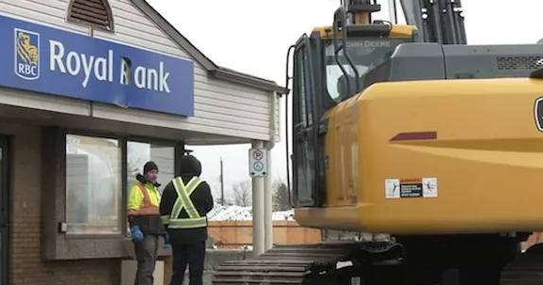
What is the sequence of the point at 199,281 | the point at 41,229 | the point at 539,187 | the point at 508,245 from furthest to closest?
the point at 41,229 → the point at 199,281 → the point at 508,245 → the point at 539,187

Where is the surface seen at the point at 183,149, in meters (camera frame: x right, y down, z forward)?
(-1.40, 0.10, 16.02)

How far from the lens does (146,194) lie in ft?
42.2

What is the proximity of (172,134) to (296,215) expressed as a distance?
6023 millimetres

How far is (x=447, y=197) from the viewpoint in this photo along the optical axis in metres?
7.60

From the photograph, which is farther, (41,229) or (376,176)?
(41,229)

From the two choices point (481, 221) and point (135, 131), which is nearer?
point (481, 221)

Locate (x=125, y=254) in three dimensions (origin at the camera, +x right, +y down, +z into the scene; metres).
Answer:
(-2.13, 1.64, 14.72)

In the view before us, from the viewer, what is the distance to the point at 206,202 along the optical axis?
1112cm

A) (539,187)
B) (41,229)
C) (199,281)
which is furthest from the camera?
(41,229)

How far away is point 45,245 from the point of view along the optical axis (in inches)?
536

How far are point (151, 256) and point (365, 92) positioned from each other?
19.3ft

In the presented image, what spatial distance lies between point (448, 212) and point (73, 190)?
25.3 ft

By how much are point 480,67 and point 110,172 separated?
777cm

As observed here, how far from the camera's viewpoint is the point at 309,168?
30.4ft

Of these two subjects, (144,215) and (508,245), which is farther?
(144,215)

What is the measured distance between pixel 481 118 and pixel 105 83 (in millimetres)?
6204

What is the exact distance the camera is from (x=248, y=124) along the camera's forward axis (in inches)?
628

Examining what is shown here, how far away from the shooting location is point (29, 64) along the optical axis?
11.5 meters

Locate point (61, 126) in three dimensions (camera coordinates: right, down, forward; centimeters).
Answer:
(-289, -22, 1382)

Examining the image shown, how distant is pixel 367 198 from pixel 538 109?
1.40 meters

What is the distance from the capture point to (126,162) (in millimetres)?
14908

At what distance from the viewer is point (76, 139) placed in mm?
14203
